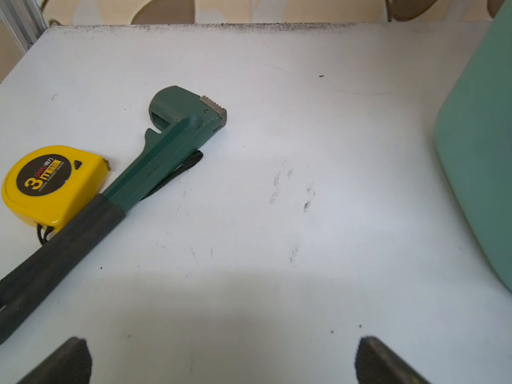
Would you say the yellow tape measure at pixel x=57, y=178 is left or right of the gripper? Tell me briefly.
Confirmed: left.

Give the up/down error between the gripper's forward axis and the yellow tape measure at pixel x=57, y=178, measured in the wrist camera view. Report lengths in cm. Tell me briefly.
Should be 1.5cm up.

how far ahead along the gripper direction is the yellow tape measure at pixel x=57, y=178
Report lengths in cm. Tell me briefly.
10.9cm ahead.

